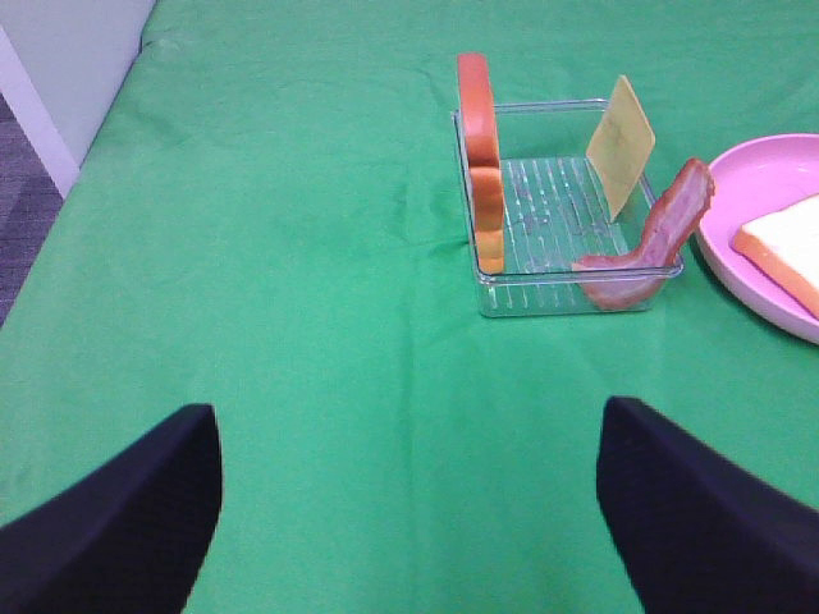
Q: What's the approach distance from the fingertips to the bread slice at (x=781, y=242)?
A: 12.6 inches
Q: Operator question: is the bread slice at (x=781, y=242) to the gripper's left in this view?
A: No
